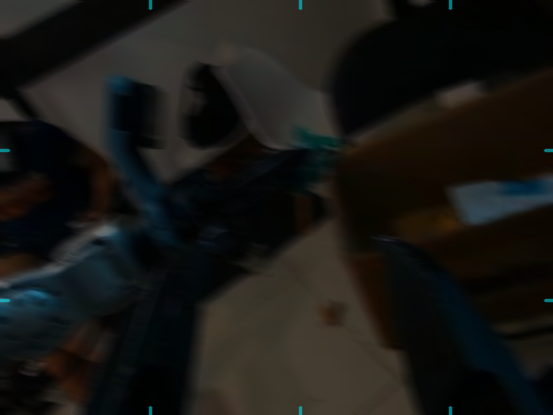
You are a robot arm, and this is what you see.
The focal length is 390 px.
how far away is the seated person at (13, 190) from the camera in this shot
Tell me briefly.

119.0 centimetres from the camera.

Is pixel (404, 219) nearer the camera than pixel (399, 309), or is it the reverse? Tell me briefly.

Pixel (399, 309).

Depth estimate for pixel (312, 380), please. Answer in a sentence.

That's 96.8 centimetres.

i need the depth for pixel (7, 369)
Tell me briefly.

Estimated at 25.8 centimetres.

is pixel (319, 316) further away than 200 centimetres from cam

no

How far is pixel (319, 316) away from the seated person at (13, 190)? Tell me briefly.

approx 101.3 centimetres

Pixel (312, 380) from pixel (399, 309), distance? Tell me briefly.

Close to 95.6 centimetres.

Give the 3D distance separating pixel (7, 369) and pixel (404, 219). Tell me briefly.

62.4 centimetres

